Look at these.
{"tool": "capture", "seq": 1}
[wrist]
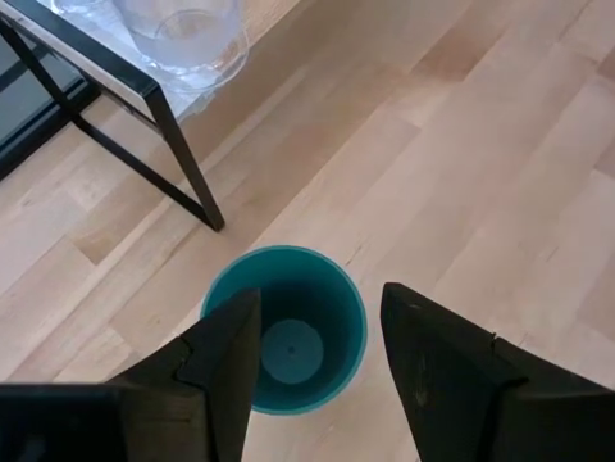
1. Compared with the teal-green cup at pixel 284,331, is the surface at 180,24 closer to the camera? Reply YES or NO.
YES
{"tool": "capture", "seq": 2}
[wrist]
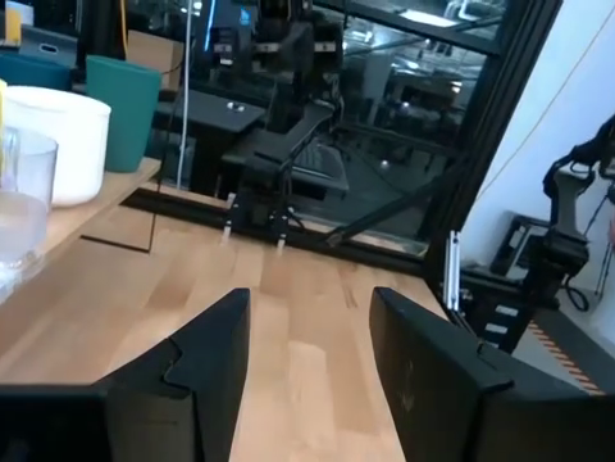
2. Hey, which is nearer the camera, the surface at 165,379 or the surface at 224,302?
The surface at 165,379.
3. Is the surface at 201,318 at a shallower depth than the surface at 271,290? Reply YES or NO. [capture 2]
YES
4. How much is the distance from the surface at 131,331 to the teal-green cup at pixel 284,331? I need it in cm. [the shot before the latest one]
Approximately 12.6 cm.
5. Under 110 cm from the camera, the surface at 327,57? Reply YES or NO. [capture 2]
YES
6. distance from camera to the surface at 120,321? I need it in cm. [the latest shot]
46.7 cm, roughly.
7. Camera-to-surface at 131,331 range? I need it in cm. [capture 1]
The depth is 32.9 cm.
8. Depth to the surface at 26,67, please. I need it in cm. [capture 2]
Approximately 44.2 cm.
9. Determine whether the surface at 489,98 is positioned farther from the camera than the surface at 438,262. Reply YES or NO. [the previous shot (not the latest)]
YES
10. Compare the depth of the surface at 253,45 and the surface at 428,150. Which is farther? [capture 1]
The more distant is the surface at 428,150.
